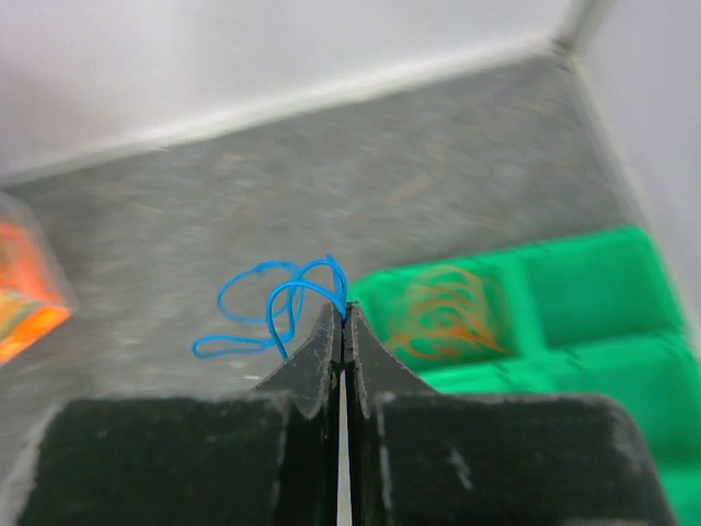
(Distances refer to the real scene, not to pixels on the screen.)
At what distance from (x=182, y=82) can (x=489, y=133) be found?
415 mm

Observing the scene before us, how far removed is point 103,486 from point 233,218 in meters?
0.574

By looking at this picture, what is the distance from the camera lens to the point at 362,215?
564mm

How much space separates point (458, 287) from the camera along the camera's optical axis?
1.640 feet

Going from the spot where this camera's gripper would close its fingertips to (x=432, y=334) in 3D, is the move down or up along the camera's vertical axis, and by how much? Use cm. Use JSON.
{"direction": "down", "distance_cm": 6.5}

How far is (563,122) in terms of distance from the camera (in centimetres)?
57.4

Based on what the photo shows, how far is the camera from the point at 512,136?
575 millimetres

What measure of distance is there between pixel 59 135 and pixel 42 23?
0.187 meters

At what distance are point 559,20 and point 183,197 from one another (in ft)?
1.914

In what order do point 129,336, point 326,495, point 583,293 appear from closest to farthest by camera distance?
point 326,495 → point 583,293 → point 129,336

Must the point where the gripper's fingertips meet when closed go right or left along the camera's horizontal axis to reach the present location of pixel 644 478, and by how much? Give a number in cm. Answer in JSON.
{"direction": "right", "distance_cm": 2.4}

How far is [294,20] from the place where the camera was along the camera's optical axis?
0.508 meters

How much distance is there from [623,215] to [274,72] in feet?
1.602

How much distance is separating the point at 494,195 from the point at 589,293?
164 mm

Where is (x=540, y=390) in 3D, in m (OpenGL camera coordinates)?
(0.184, -0.122, -0.408)

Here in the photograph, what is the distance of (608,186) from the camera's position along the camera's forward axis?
0.541 meters

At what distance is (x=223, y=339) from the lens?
0.532 metres

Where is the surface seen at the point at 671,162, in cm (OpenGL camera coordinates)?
(38.3, 11.9, -50.1)

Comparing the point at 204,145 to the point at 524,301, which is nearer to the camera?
the point at 524,301

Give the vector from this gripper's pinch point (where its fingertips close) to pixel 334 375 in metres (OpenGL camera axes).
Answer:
(-0.001, -0.006, 0.057)

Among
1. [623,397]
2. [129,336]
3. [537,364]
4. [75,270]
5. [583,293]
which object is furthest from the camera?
[75,270]

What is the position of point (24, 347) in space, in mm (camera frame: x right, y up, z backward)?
(-426, -111, -556)

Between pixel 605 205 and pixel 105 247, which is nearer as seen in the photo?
pixel 605 205

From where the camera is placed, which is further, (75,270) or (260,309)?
(75,270)

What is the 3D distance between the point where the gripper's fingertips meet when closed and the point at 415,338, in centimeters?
37.1

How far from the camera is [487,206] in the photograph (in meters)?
0.550

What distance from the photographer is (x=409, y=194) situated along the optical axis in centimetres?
56.6
